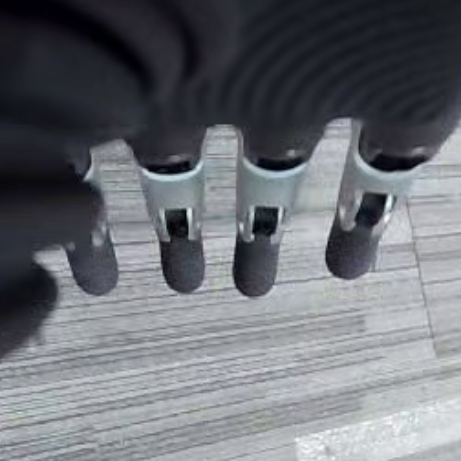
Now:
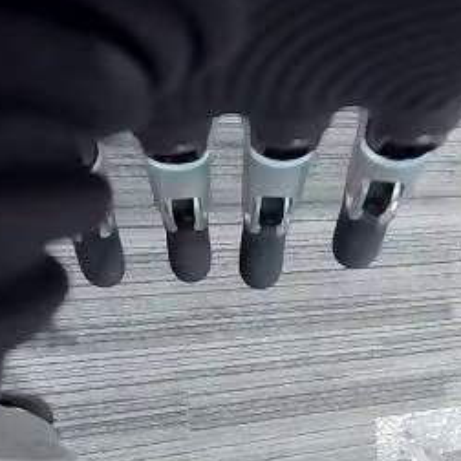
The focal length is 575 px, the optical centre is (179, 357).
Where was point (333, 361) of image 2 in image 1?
[250, 382]
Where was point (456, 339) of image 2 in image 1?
[371, 351]
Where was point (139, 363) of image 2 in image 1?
[42, 398]
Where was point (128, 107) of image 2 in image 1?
on the gripper
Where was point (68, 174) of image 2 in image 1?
on the gripper
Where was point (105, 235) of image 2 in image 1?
on the gripper
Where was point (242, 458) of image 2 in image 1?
out of view
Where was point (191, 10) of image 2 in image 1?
on the gripper
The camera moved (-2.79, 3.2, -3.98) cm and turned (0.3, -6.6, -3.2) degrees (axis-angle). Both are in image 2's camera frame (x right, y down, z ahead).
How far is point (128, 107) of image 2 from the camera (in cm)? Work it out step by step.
In image 1: it moves with the camera, so can't triangulate
Depth: about 6.1 cm
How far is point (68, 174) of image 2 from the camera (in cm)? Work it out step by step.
In image 1: it moves with the camera, so can't triangulate
Depth: about 6.2 cm
